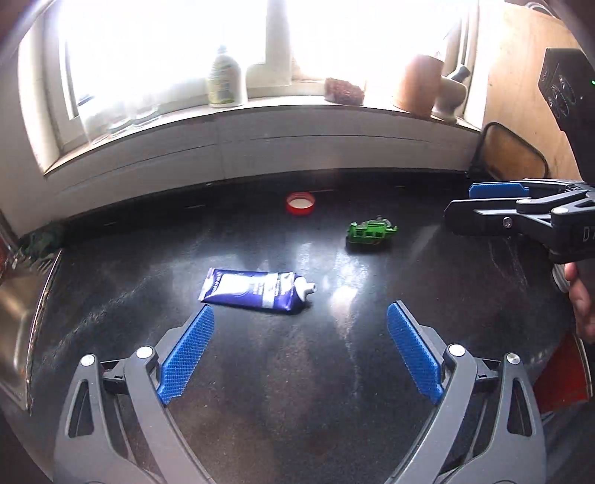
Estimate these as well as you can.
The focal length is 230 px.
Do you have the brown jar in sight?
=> Yes.
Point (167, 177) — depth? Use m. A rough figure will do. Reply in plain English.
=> It's about 0.37m away.
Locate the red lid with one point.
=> (301, 203)
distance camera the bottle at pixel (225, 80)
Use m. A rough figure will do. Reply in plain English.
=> Estimated at 0.29m.
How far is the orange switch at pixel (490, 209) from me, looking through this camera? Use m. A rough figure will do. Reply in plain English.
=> I don't see any orange switch in this image.
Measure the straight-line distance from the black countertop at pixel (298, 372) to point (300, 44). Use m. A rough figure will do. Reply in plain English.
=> I get 0.55m.
